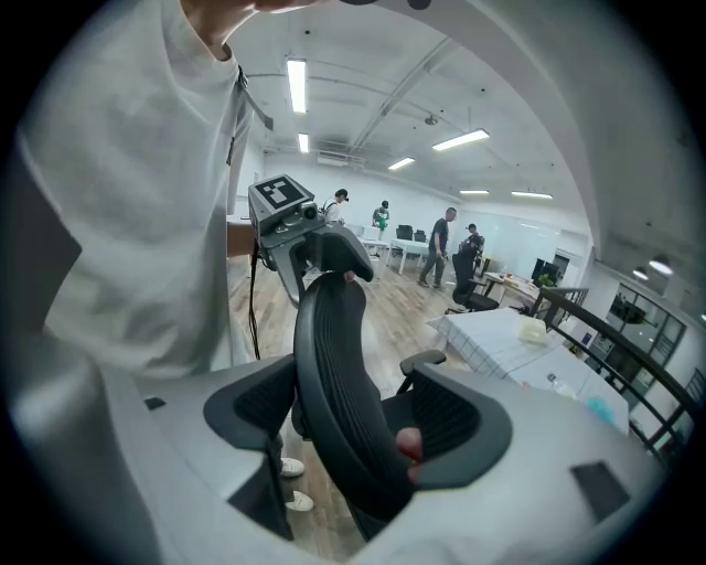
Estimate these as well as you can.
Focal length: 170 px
From the camera's viewpoint, the farther of the spot at (322, 156) and the spot at (391, 221) is the spot at (391, 221).
Going straight from the spot at (391, 221) to the spot at (322, 156) covers 3.62 metres.
Comparing the spot at (394, 313) with the spot at (392, 330), the object at greater depth is the spot at (394, 313).
A string stretched from the spot at (380, 216) to the spot at (394, 313) would measure 3.85 metres.
Seen from the camera, the spot at (448, 289) lies at a depth of 3.94 metres.
Relative to the camera, the spot at (351, 162) sits at a depth of 5.47 metres.
The spot at (448, 289) and the spot at (351, 162) are 5.46 metres apart.
